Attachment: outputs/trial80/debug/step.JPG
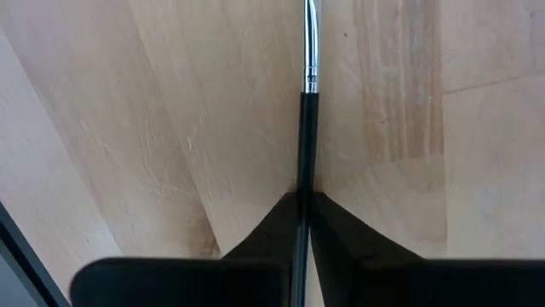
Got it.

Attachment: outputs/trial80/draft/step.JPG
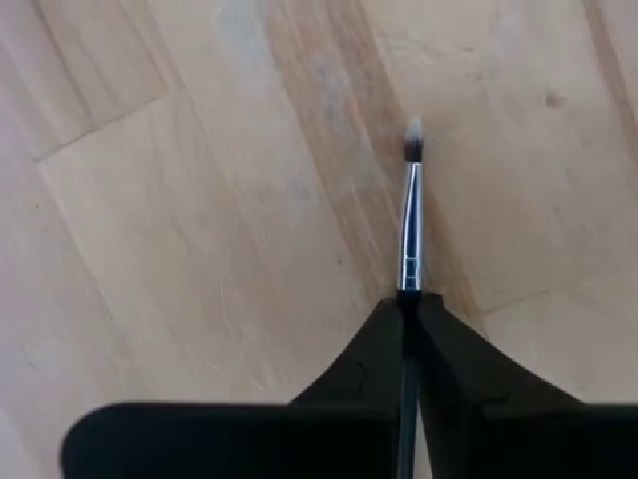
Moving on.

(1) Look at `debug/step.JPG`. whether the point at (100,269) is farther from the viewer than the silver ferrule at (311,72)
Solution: no
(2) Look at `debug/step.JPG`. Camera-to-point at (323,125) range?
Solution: 3.7 in
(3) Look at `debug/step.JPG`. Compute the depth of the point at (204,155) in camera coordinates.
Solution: 4.0 in
